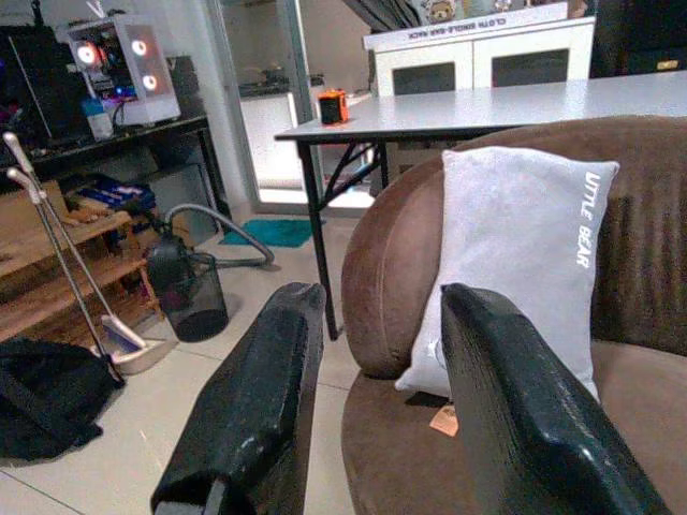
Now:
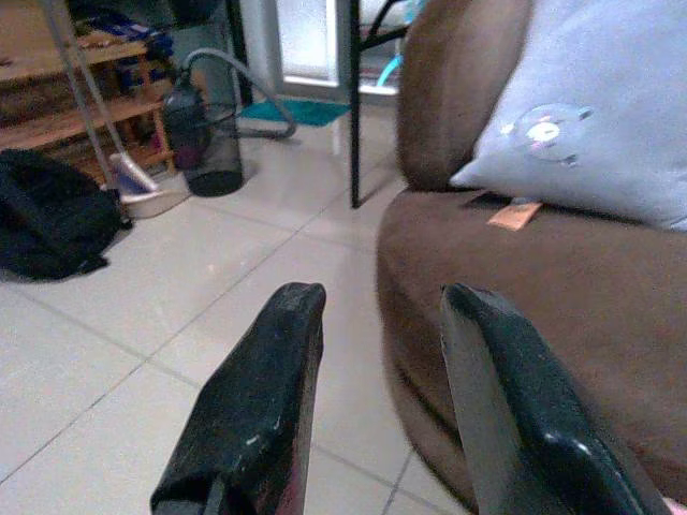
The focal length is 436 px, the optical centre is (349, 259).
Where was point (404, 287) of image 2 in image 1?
[361, 497]
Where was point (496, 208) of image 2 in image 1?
[435, 407]
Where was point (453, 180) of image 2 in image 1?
[395, 386]
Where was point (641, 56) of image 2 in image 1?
[528, 284]
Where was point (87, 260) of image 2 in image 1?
[80, 433]
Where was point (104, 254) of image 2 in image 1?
[97, 422]
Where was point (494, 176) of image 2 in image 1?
[427, 385]
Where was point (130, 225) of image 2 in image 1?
[122, 384]
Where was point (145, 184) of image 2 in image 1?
[134, 341]
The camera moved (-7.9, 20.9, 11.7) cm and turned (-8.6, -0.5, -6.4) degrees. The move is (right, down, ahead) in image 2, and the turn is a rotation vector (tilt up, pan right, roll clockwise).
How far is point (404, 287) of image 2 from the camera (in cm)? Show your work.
Match in image 1: (361, 497)
Lens distortion: small
Corrected for the turn = (361, 497) rotated by (8.6, 0.5, 6.4) degrees = (343, 418)
Disparity in y = 418 − 287 = 131 px
Pixels from centre = 418 − 259 = 159 px
Depth = (focal length × move down − pixels from centre × move ahead) / disparity = (436 × 20.9 − 159 × 11.7) / 131 = (9112.4 − 1860.3) / 131 = 7252.1 / 131 = 55.4 cm
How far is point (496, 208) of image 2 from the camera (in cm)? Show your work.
Match in image 1: (435, 407)
Lens distortion: small
Corrected for the turn = (435, 407) rotated by (8.6, 0.5, 6.4) degrees = (423, 346)
Disparity in y = 346 − 208 = 138 px
Pixels from centre = 346 − 259 = 87 px
Depth = (focal length × move down − pixels from centre × move ahead) / disparity = (436 × 20.9 − 87 × 11.7) / 138 = (9112.4 − 1017.9) / 138 = 8094.5 / 138 = 58.7 cm
